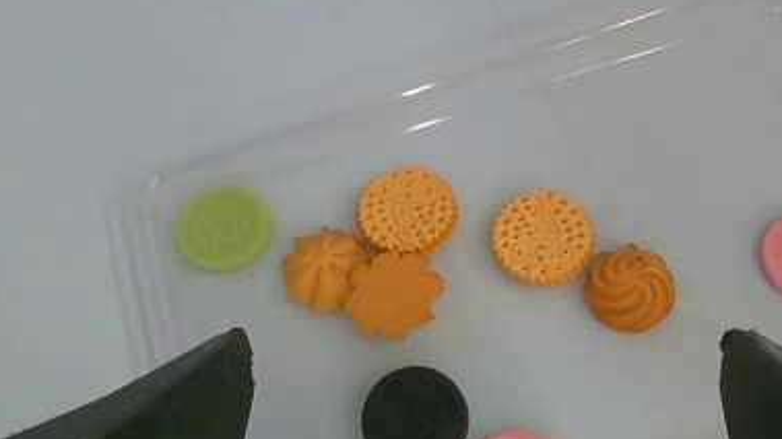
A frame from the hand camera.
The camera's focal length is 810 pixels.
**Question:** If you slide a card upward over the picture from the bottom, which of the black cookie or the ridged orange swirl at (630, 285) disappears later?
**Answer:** The ridged orange swirl

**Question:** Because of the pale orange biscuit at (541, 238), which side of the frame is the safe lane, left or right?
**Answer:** Left

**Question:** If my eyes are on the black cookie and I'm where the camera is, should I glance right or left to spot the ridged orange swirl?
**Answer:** Right

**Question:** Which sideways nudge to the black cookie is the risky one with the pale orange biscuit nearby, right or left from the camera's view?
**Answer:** Right

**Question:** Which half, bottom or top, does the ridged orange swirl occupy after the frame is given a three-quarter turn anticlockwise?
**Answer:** Bottom

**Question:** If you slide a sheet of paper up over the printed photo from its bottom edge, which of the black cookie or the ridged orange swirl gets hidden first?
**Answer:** The black cookie

